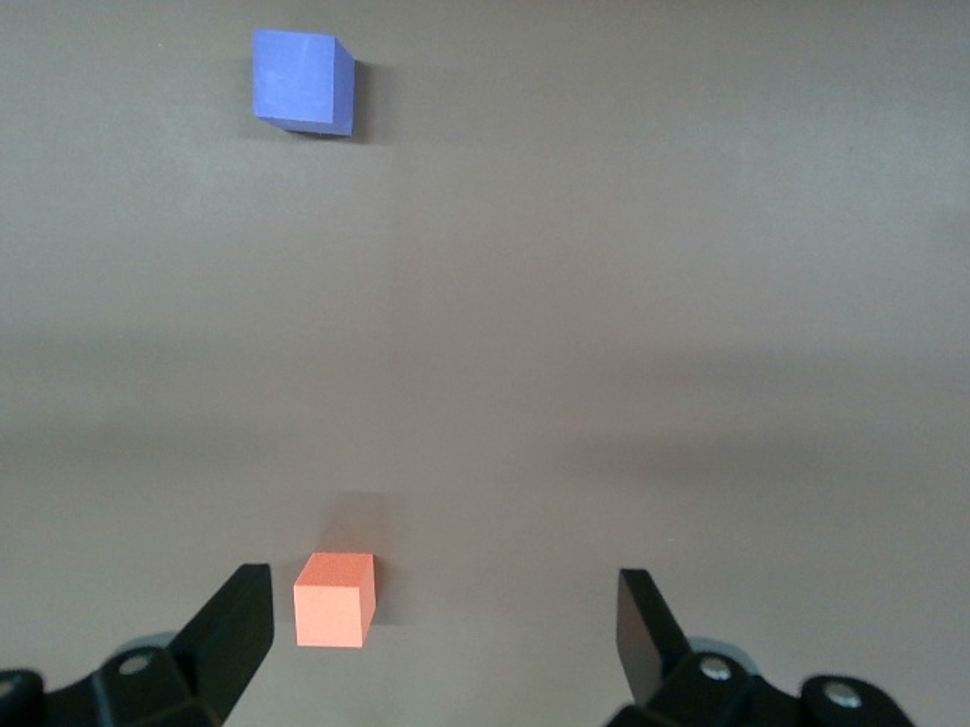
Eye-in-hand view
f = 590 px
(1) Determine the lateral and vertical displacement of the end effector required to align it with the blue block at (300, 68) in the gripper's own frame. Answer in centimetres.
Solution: 12.4 centimetres to the left; 24.5 centimetres up
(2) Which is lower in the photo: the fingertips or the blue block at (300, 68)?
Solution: the fingertips
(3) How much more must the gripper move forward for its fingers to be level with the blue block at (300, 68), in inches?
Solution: around 11.5 inches
